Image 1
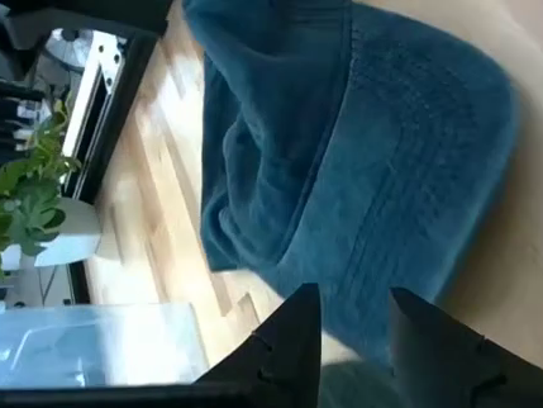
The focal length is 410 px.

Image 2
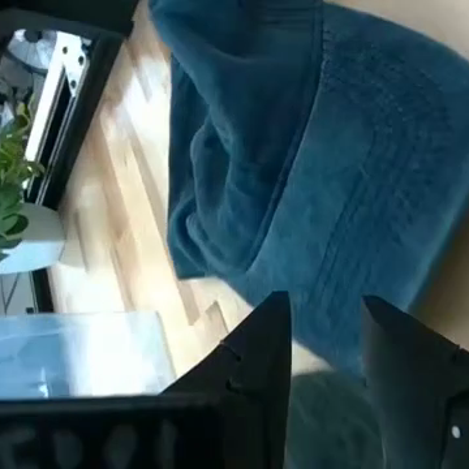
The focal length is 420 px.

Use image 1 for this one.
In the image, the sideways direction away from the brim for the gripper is left.
